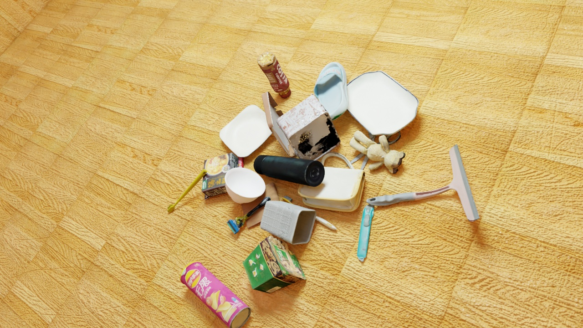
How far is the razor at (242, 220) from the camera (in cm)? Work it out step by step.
Edge pixels: (228, 226), (270, 199)
Actual size across the line of sight ≈ 14.0 cm
Apparent size = √((270 − 228)² + (226 − 199)²) = 50 px
Focal length ≈ 420 px
Distance from the camera = focal length × actual size / apparent size = 420 × 14.0 / 50 = 117.6 cm
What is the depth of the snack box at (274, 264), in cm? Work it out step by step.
Edge pixels: (246, 273), (294, 254)
Actual size across the line of sight ≈ 12.9 cm
Apparent size = √((294 − 246)² + (273 − 254)²) = 52 px
Distance from the camera = focal length × actual size / apparent size = 420 × 12.9 / 52 = 104.2 cm
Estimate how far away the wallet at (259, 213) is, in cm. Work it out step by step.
Edge pixels: (244, 224), (278, 195)
Actual size across the line of sight ≈ 12.7 cm
Apparent size = √((278 − 244)² + (224 − 195)²) = 45 px
Distance from the camera = focal length × actual size / apparent size = 420 × 12.7 / 45 = 118.5 cm
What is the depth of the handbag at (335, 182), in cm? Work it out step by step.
Edge pixels: (299, 185), (363, 184)
Actual size across the line of sight ≈ 17.7 cm
Apparent size = √((363 − 299)² + (185 − 184)²) = 64 px
Distance from the camera = focal length × actual size / apparent size = 420 × 17.7 / 64 = 116.2 cm
